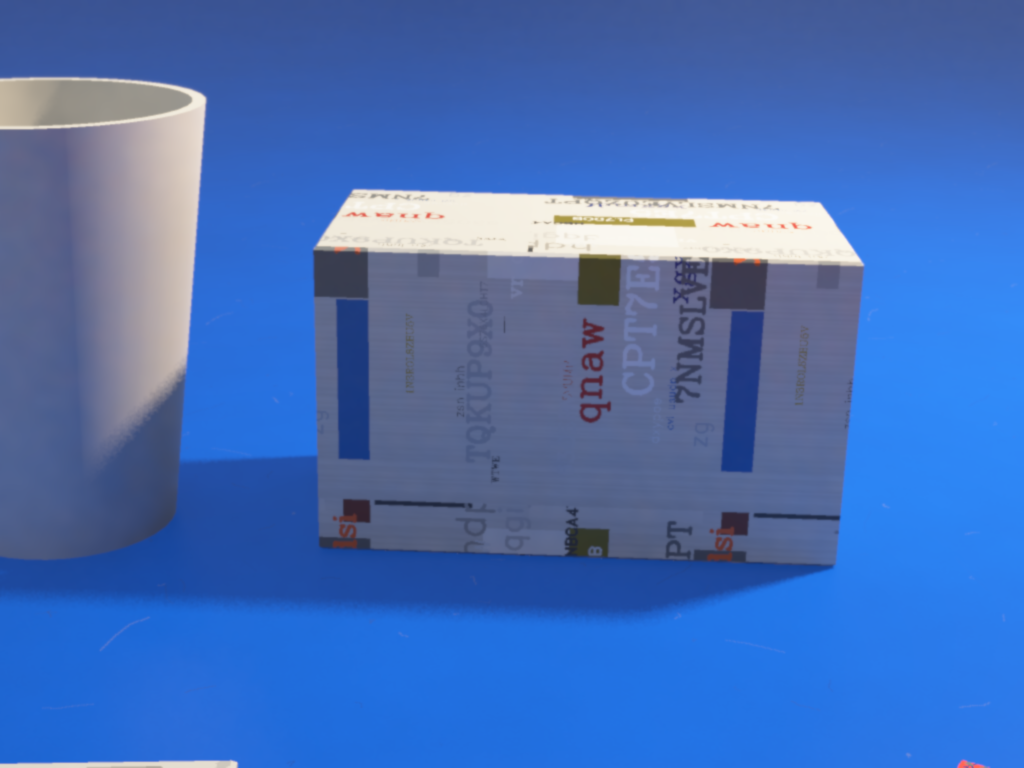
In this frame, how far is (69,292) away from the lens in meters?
0.351

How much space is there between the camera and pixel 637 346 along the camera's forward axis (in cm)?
36.6

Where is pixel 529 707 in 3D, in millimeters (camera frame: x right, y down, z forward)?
(4, 65, 317)

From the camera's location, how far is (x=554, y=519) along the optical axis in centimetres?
38.1

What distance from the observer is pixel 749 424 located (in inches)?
14.62

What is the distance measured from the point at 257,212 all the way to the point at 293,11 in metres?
0.973

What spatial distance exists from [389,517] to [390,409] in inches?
1.10

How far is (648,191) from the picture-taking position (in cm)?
80.6

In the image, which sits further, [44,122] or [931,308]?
[931,308]

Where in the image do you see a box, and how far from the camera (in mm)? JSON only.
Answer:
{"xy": [584, 376], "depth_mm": 369}

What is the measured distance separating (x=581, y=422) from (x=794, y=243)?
0.066m

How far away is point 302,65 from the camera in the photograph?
1246mm

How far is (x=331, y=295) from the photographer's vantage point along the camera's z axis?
0.365 metres

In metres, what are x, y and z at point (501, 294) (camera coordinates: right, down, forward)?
(-0.002, -0.021, 0.364)

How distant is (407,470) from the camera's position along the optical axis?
0.379 metres

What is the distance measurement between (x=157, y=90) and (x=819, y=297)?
173mm

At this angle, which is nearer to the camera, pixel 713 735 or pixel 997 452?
pixel 713 735
